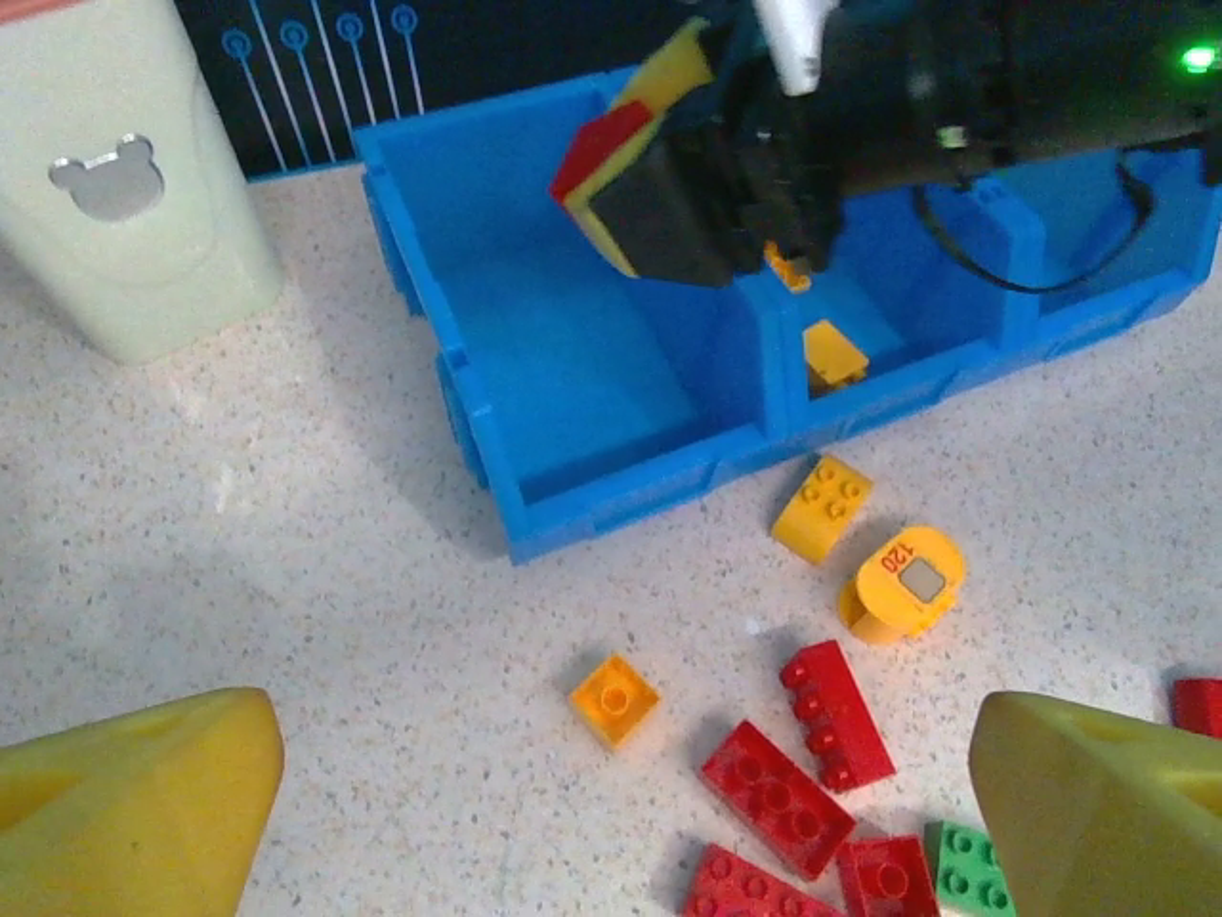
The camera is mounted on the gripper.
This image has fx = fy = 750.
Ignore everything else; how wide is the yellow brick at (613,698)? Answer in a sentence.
It's about 32 mm across.

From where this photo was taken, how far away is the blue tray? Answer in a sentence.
The depth is 453 mm.

